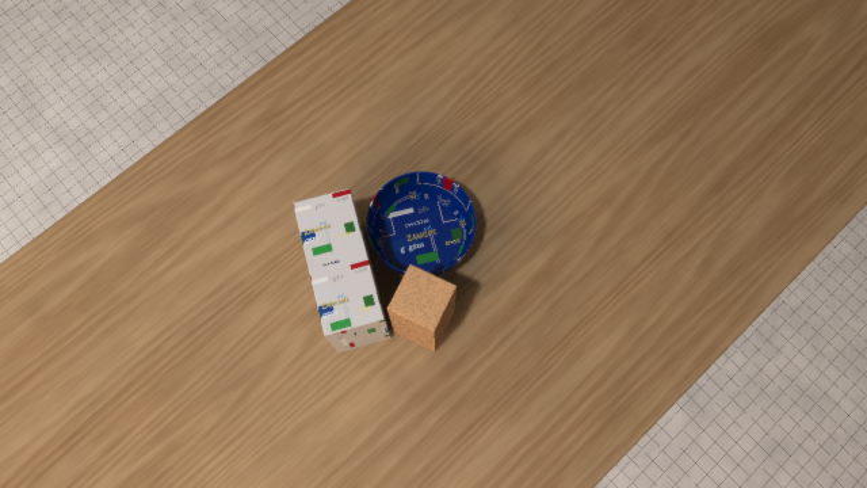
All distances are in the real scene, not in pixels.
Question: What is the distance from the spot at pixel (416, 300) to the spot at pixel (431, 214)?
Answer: 16 centimetres

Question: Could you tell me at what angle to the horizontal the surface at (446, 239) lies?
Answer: 0°

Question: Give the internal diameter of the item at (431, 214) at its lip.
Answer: 11 centimetres

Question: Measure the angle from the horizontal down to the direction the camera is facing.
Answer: 72°

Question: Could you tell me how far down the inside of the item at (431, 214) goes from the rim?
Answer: 4 centimetres

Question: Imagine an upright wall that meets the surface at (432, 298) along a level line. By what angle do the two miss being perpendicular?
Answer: 0°

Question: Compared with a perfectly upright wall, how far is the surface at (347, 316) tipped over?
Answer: 90°

